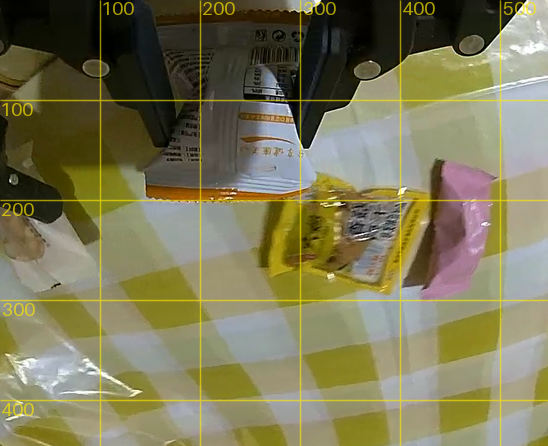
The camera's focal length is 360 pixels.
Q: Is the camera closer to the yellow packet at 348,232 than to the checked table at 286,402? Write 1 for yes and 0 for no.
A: 1
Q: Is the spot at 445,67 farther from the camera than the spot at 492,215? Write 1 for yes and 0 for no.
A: 0
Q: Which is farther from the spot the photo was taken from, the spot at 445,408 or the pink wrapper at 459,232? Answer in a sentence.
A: In this photo, of the spot at 445,408 and the pink wrapper at 459,232, the more distant one is the spot at 445,408.
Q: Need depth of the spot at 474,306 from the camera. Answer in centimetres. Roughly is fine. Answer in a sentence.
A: From the lens, the spot at 474,306 is about 24 centimetres away.
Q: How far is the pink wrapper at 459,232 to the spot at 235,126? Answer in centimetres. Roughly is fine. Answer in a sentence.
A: The real-world distance between the pink wrapper at 459,232 and the spot at 235,126 is approximately 15 centimetres.
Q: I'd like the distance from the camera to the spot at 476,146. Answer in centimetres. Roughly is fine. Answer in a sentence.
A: The picture puts the spot at 476,146 at a depth of 18 centimetres.
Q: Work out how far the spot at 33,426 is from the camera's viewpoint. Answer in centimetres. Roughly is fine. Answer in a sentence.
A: The depth of the spot at 33,426 is 26 centimetres.
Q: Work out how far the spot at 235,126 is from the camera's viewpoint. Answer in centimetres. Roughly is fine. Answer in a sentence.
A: The depth of the spot at 235,126 is 11 centimetres.
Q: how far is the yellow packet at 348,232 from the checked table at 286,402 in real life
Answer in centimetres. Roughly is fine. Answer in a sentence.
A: distance from the checked table at 286,402 to the yellow packet at 348,232 is roughly 21 centimetres
